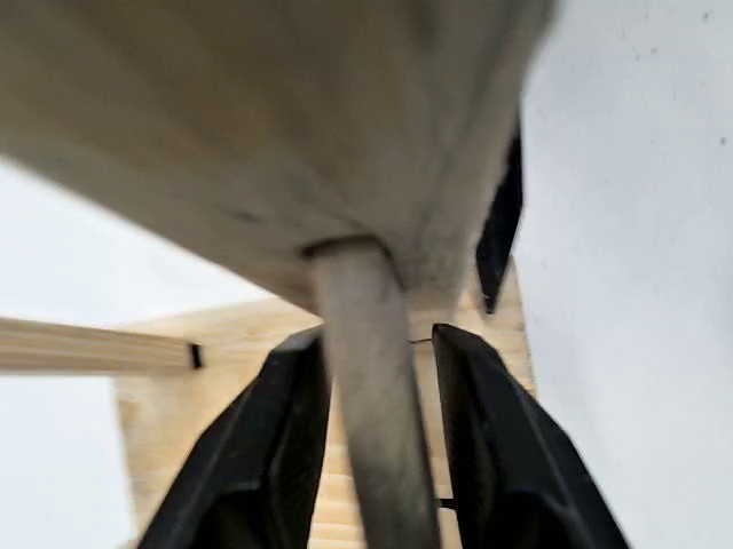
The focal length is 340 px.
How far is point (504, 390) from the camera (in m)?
0.063
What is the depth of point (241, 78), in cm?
3.3
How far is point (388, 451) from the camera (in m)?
0.064
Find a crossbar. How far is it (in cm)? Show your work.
Pixel: (369, 435)
Endpoints: (340, 403), (417, 387)
Apparent span = sqrt((417 - 340)**2 + (403 - 387)**2) = 79 px
Actual span ~ 1.5 cm
Depth = focal length * actual span / apparent span = 340 * 1.5 / 79 = 6.5 cm
